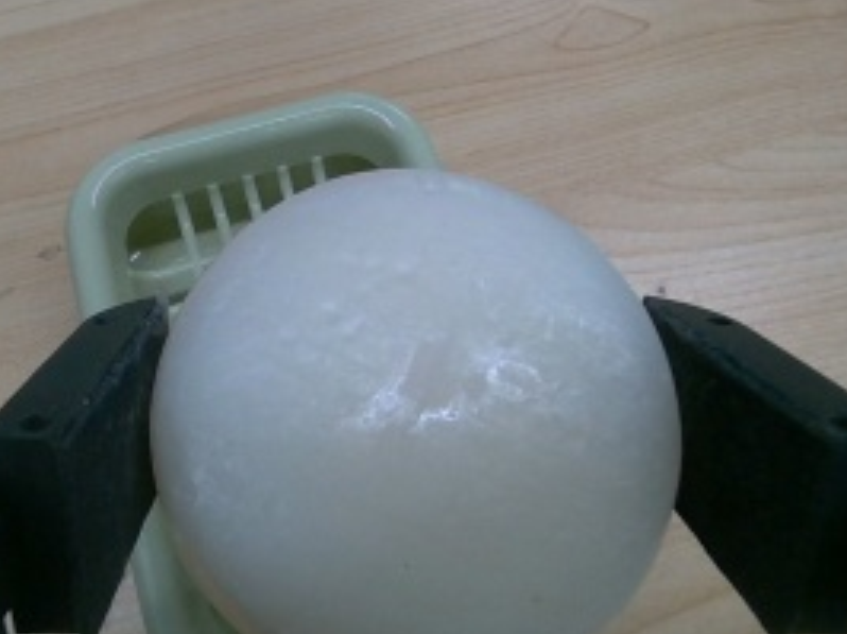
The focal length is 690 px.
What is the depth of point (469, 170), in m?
0.193
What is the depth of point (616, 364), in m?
0.078
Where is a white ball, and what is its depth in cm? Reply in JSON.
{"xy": [415, 422], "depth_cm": 7.2}
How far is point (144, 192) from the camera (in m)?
0.161
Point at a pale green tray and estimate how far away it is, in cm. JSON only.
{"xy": [167, 199], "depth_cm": 16.4}
